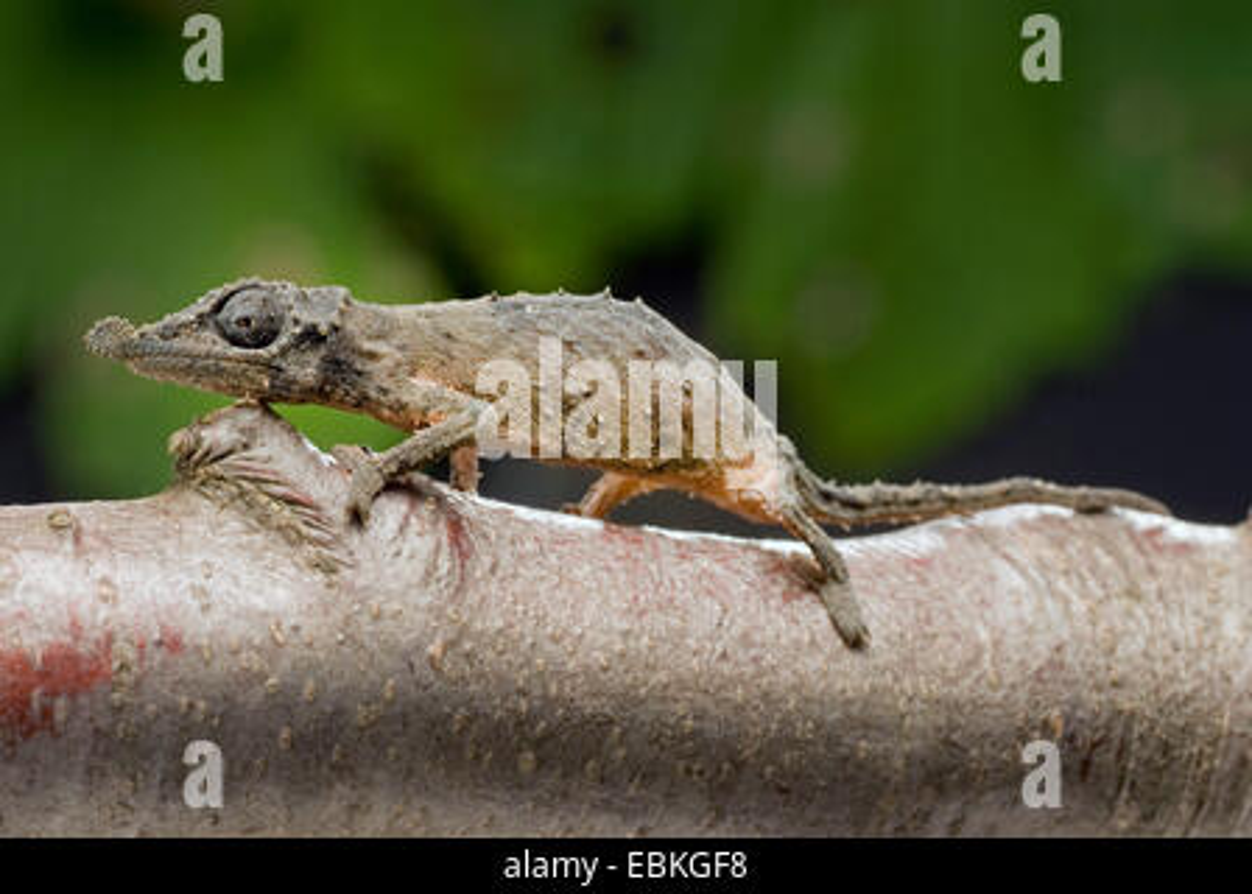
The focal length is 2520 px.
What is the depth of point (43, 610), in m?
0.153
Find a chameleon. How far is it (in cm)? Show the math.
Location: (454, 406)
Edges: (102, 322), (1158, 507)
Size in the image = √((1158 − 102)² + (507 − 322)²) = 1072 px
Actual size ≈ 7.8 cm
Distance = focal length × actual size / size in the image = 2520 × 7.8 / 1072 = 18.3 cm
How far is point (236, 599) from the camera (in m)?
0.157
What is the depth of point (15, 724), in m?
0.152
